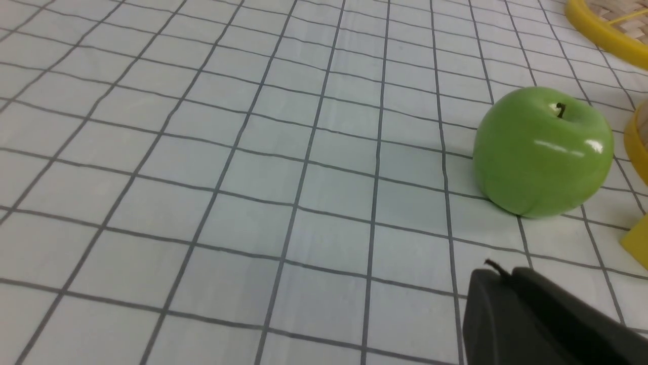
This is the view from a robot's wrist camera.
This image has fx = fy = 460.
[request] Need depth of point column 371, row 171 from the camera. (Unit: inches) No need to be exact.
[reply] 12 inches
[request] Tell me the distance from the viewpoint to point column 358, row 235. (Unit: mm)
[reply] 263 millimetres
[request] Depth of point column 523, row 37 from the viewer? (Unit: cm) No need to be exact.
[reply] 50 centimetres
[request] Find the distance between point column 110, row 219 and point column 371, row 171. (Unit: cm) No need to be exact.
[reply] 16 centimetres
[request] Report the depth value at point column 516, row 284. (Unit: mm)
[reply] 105 millimetres
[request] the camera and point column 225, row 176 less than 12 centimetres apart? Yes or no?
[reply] no
